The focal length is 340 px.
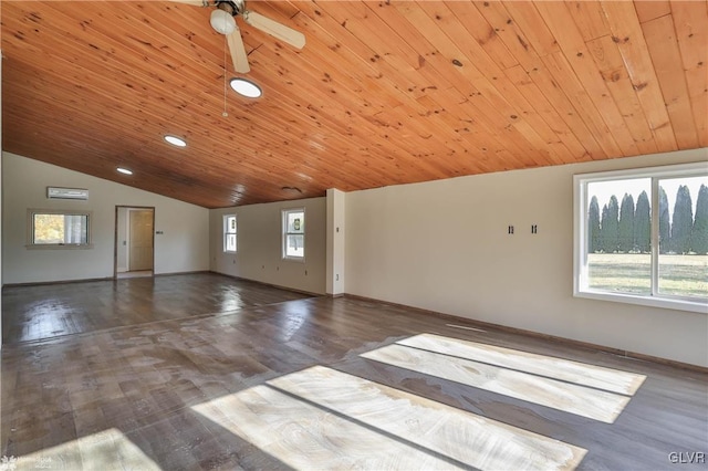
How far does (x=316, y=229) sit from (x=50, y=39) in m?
4.90

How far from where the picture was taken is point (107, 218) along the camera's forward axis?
347 inches

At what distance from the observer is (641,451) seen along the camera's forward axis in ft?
6.48

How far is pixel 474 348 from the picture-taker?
3715 mm

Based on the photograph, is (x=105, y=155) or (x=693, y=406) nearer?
(x=693, y=406)

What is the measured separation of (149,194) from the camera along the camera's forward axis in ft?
31.0

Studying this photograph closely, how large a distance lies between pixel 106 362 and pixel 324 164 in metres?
3.59

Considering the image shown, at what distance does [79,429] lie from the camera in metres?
2.14

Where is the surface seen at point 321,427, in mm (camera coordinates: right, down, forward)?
(-213, 1253, 2191)

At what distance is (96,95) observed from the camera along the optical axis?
3881 mm

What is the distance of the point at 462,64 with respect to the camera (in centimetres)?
246

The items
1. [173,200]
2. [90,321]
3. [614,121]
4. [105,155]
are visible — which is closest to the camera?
[614,121]

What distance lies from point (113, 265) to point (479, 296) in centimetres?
921

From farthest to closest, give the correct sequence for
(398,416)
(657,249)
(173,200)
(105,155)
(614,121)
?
(173,200)
(105,155)
(657,249)
(614,121)
(398,416)

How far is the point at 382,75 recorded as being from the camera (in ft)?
8.94

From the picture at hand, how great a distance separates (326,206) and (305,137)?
259 centimetres

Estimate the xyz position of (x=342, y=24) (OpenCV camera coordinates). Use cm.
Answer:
(-8, -142, 227)

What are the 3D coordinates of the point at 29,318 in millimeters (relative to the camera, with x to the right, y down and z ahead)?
(-4698, 1209, 4855)

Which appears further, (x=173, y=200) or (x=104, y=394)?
(x=173, y=200)

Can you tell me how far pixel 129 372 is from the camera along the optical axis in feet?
9.96

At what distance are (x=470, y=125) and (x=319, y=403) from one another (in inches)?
114

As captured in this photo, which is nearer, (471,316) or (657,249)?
(657,249)

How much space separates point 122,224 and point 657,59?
12.1 meters
